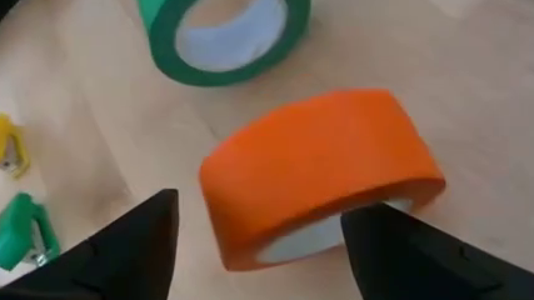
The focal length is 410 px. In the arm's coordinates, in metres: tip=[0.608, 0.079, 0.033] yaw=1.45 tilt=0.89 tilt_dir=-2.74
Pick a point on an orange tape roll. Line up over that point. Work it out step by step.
Orange tape roll: at (323, 171)
Going straight down, the gripper lands at: (265, 210)
Gap right in the image ≈ 0.022 m
Gap up in the image ≈ 0.003 m
Image right, in the arm's axes = (cos(yaw), sin(yaw)) = (cos(1.45), sin(1.45)) = (0.121, 0.993)
Image up, in the arm's axes = (-sin(yaw), cos(yaw)) = (-0.993, 0.121)
Move = gap right × image right + gap up × image up = 0.022 × (0.121, 0.993) + 0.003 × (-0.993, 0.121) = (0.000, 0.022) m
Goal = tip + move = (0.608, 0.079) + (0.000, 0.022) = (0.608, 0.101) m
Length of the move = √(0.000² + 0.022²) = 0.022 m
Lined up already (within 0.02 m)? 0.022 ≥ 0.02, so no
